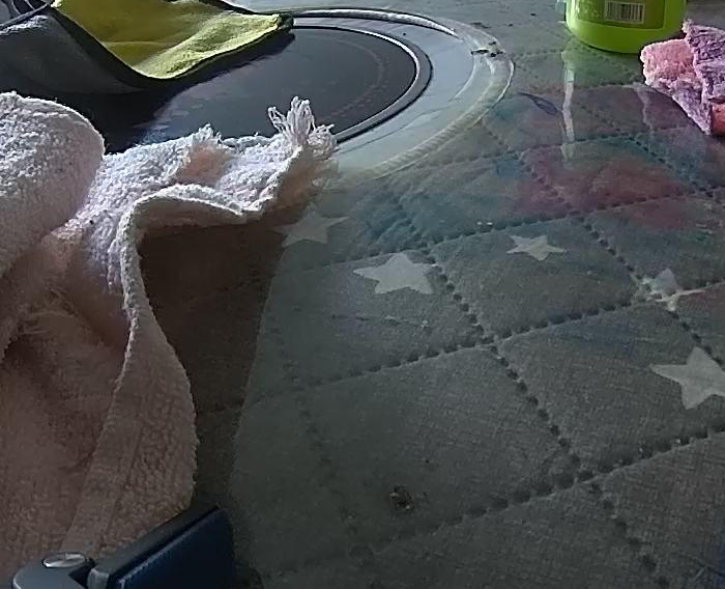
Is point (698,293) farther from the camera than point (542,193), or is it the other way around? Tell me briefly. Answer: Point (542,193), I'd say.
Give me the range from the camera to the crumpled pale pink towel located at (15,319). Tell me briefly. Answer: It's about 0.171 meters away.
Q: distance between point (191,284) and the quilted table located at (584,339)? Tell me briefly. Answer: The distance is about 0.124 meters.
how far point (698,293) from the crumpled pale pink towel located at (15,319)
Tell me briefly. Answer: My estimate is 0.187 meters.
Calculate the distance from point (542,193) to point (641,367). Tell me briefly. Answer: Roughly 0.098 meters.
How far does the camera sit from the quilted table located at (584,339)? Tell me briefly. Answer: Somewhere near 0.203 meters.
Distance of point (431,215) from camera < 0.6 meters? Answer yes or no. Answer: yes
